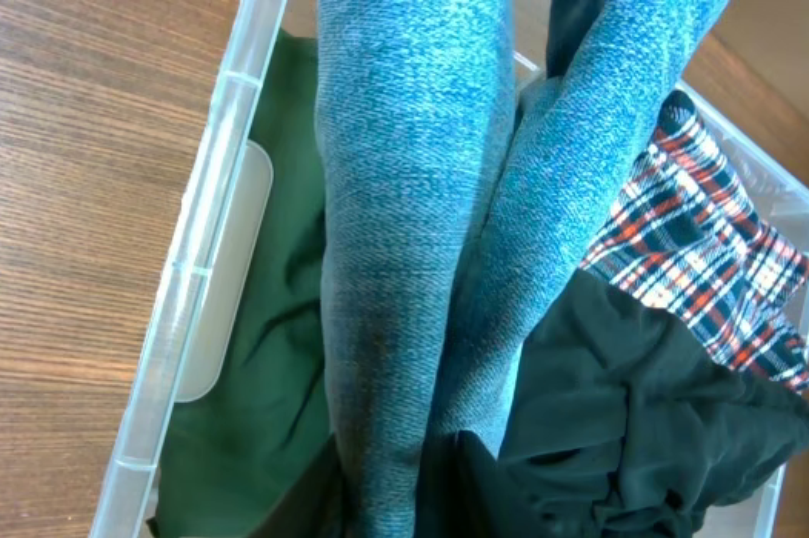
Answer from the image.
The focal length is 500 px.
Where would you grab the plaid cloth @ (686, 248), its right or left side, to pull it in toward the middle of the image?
Left.
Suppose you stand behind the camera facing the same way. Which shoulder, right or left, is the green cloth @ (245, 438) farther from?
Right.
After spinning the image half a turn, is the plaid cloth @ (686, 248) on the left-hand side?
Yes.
